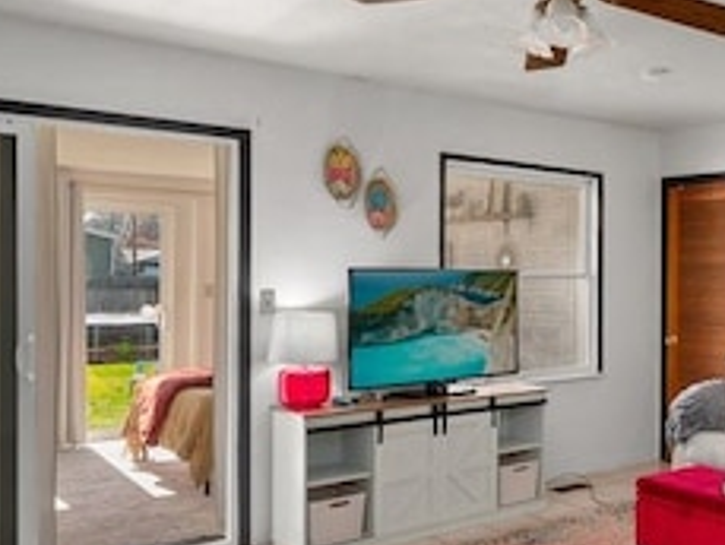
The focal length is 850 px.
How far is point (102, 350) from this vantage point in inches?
313

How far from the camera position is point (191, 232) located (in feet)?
26.0

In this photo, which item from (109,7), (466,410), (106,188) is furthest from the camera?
(106,188)

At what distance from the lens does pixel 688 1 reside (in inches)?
91.2

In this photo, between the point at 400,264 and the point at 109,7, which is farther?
the point at 400,264

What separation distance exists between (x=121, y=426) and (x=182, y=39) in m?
4.35

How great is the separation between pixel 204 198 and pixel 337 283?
3.30 meters

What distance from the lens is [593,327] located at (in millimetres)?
5712

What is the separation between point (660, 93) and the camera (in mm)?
4729

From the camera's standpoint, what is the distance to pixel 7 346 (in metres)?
4.22

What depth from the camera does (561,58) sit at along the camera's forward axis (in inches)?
111

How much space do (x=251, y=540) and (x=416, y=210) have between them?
1.97 meters

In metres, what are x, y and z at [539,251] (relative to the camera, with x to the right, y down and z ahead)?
(1.22, -0.14, 5.69)

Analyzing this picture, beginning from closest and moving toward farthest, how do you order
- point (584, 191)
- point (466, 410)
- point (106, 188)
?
1. point (466, 410)
2. point (584, 191)
3. point (106, 188)

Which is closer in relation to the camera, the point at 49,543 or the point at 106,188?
the point at 49,543

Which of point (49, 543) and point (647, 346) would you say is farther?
point (647, 346)

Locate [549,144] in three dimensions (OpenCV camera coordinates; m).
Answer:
(1.24, -0.84, 5.52)

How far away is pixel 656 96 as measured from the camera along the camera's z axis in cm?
482

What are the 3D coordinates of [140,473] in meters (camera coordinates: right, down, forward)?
(-1.42, 1.41, 6.50)

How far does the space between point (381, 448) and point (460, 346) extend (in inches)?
31.5

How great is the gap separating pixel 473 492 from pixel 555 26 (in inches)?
116

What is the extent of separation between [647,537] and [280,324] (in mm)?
2069

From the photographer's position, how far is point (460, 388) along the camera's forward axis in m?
5.07
